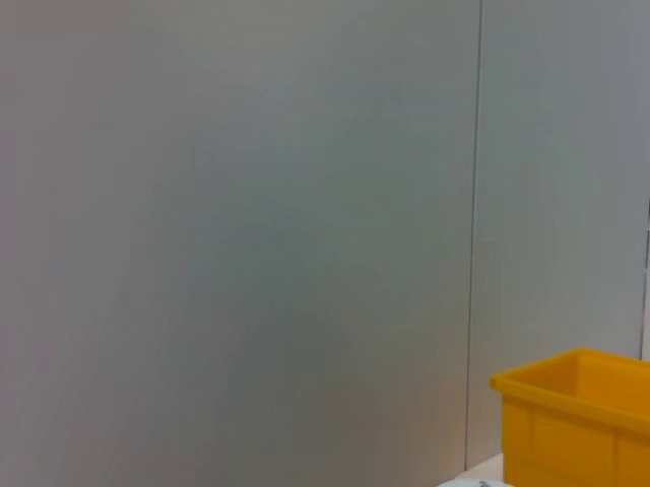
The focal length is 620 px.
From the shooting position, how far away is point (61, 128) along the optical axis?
322 mm

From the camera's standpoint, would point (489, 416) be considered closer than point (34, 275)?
No

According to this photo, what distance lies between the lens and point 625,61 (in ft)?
2.490

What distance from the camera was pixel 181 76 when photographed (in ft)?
1.190

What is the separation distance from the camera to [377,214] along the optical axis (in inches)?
18.85

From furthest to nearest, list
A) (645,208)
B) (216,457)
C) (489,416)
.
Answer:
(645,208), (489,416), (216,457)

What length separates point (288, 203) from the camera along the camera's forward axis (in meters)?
0.422

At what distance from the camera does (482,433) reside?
23.58 inches

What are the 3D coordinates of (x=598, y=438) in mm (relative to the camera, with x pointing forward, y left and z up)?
(421, -189, -130)

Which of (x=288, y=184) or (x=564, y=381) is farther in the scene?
(x=564, y=381)

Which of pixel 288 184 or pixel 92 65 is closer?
pixel 92 65

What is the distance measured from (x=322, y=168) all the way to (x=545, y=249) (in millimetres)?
329

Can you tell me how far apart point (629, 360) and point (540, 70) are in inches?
11.53

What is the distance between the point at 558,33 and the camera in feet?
2.116

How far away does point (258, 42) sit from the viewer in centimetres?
39.4

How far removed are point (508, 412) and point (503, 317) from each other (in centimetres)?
15.5

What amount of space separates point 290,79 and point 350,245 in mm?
128

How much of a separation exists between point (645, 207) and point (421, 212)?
1.556 ft

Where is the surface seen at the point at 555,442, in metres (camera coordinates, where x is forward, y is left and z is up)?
(0.446, -0.169, -0.141)

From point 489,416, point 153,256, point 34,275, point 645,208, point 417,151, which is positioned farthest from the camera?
point 645,208

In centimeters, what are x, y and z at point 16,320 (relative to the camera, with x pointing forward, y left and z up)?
(31.8, 15.3, -3.8)

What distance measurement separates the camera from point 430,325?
533mm

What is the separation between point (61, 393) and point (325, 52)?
0.275 meters
